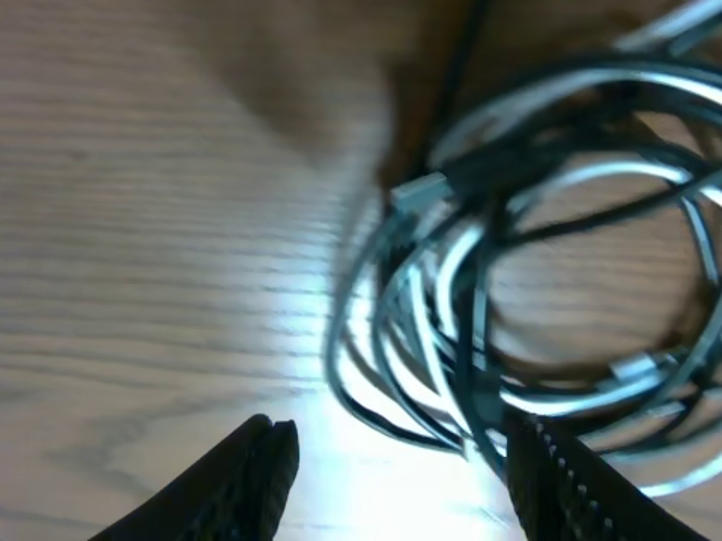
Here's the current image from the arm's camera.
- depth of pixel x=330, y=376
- Depth: 6.8 in.
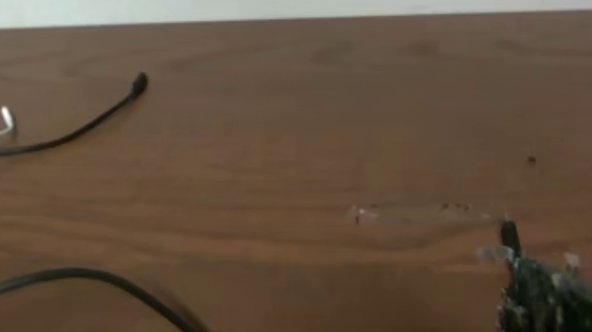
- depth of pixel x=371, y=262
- Depth: 13.0 in.
